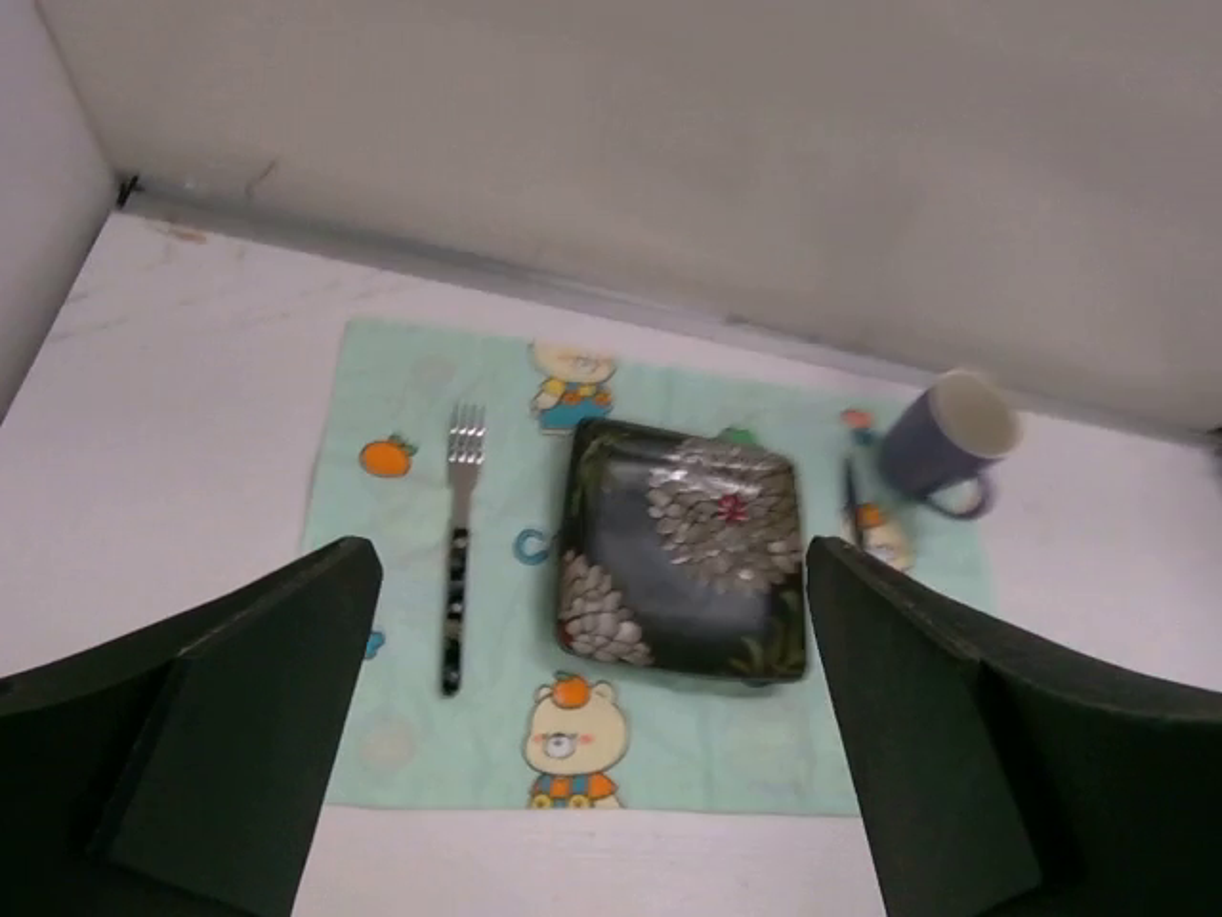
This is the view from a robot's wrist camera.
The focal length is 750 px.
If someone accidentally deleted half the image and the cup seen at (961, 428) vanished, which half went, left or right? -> Right
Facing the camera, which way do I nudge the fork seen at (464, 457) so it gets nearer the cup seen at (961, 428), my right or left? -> Left
